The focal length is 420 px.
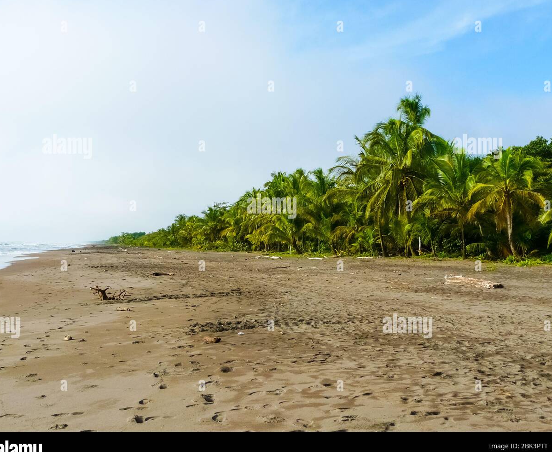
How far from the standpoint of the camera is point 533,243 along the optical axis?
24.0 meters

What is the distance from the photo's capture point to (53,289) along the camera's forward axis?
15161mm

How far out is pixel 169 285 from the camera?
1585 cm

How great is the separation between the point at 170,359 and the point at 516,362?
4.61 metres

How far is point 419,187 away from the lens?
2787cm

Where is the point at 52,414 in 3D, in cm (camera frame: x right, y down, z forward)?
(-214, 180, 395)

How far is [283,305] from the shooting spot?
10.7 meters

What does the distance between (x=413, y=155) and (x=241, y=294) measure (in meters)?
18.9

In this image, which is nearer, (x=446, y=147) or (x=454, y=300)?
(x=454, y=300)

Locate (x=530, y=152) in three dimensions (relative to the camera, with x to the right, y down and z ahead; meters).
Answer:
(21.34, -6.19, 35.20)

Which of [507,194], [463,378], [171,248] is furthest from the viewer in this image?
[171,248]

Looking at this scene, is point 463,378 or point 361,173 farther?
point 361,173

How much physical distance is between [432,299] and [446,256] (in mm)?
17101

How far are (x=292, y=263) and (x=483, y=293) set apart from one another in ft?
52.6

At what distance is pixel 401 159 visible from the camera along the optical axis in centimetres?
2764

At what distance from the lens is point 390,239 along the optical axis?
31276 mm

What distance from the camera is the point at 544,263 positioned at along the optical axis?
20.6 meters

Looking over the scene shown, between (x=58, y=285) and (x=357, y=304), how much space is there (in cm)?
1234

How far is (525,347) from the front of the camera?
614cm

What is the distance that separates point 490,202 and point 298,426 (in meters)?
21.6

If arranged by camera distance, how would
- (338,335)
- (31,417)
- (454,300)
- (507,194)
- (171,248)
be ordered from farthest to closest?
(171,248)
(507,194)
(454,300)
(338,335)
(31,417)

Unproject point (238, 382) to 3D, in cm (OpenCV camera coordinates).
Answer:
(-43, 179, 475)

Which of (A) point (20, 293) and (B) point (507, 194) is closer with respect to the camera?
(A) point (20, 293)
